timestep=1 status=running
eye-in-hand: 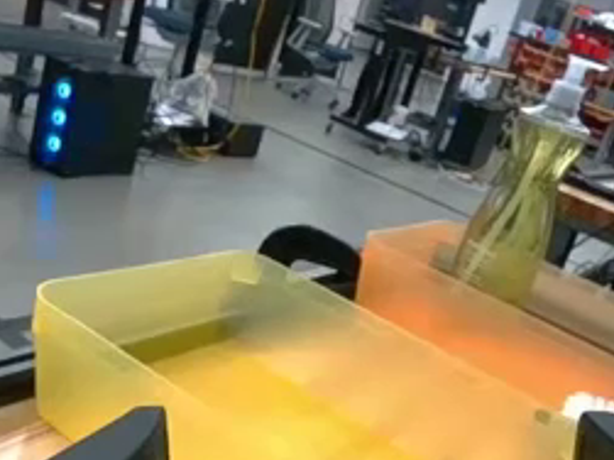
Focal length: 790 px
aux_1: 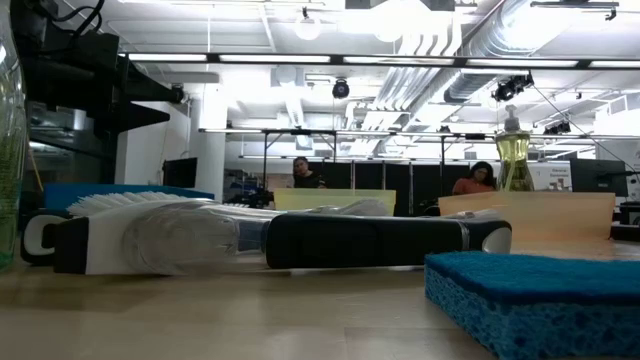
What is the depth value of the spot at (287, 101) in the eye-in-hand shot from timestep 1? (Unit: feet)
Approximately 16.8 ft.
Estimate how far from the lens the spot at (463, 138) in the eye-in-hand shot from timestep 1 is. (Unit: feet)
Roughly 15.9 ft from the viewpoint.
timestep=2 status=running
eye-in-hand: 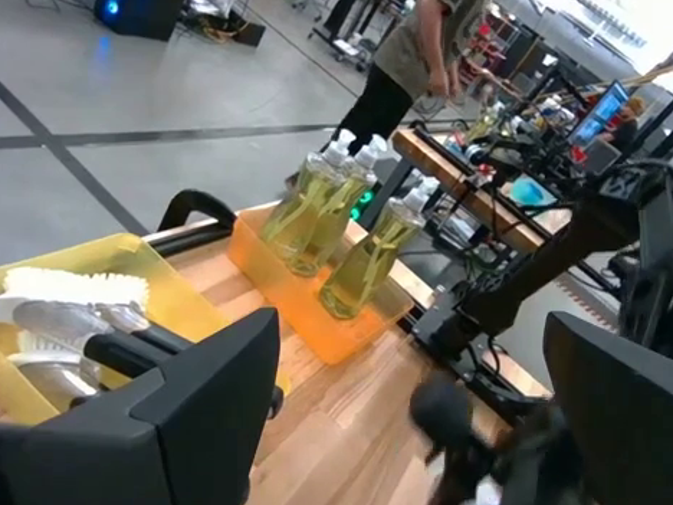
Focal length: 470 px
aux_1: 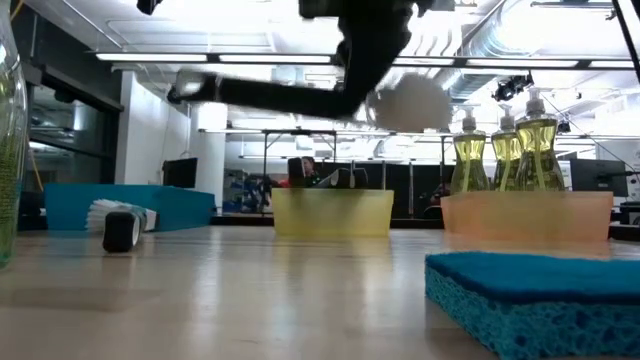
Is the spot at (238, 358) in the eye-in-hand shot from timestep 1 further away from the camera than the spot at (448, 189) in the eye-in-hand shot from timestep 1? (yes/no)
no
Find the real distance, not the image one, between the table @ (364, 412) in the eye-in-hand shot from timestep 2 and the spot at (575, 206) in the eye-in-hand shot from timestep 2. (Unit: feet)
Just about 1.2 ft.
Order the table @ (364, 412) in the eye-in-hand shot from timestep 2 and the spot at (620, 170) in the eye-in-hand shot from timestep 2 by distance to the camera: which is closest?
The closer one is the spot at (620, 170) in the eye-in-hand shot from timestep 2.
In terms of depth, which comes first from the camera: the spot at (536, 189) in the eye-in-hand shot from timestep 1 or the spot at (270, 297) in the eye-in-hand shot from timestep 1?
The spot at (270, 297) in the eye-in-hand shot from timestep 1 is in front.
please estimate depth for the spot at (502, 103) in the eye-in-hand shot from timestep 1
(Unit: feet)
15.6 ft or so.
